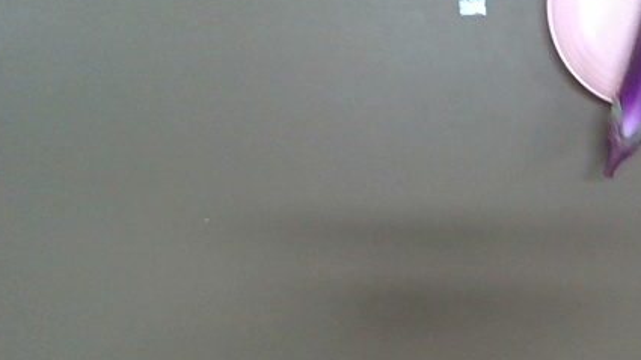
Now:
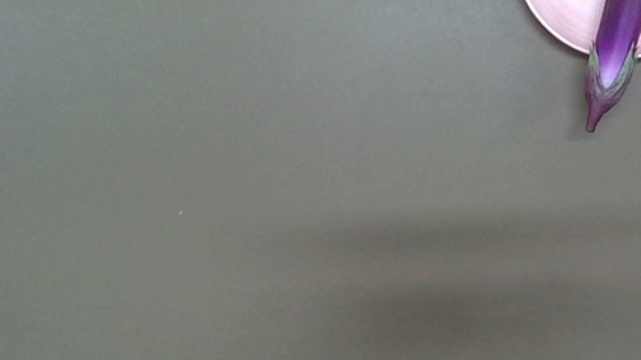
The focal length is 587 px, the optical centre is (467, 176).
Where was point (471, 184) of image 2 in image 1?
[488, 215]
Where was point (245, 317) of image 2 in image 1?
[258, 325]
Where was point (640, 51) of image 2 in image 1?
out of view
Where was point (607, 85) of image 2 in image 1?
[627, 134]
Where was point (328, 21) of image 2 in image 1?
[365, 50]
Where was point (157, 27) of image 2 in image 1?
[200, 41]
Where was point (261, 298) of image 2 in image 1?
[276, 309]
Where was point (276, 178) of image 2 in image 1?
[301, 194]
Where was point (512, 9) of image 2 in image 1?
[541, 53]
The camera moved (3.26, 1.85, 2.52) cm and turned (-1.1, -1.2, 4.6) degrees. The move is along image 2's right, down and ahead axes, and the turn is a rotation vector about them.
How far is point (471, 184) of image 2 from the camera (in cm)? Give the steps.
Same point in image 1: (488, 215)
Lens distortion: small
Corrected for the turn = (488, 215) rotated by (1.1, 1.2, -4.6) degrees = (503, 201)
Shift in x = 503 - 471 = 32 px
Pixels from centre = 503 - 467 = 36 px
Depth = (focal length * move right - pixels from centre * move ahead) / shift = (587 * 3.26 - 36 * 2.52) / 32 = (1913.62 - 90.72) / 32 = 1822.9 / 32 = 57.0 cm
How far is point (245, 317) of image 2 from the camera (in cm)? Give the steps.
Same point in image 1: (258, 325)
Lens distortion: small
Corrected for the turn = (258, 325) rotated by (1.1, 1.2, -4.6) degrees = (285, 328)
Shift in x = 285 - 245 = 40 px
Pixels from centre = 285 - 467 = -182 px
Depth = (focal length * move right - pixels from centre * move ahead) / shift = (587 * 3.26 - (-182) * 2.52) / 40 = (1913.62 - (-458.64)) / 40 = 2372.26 / 40 = 59.3 cm
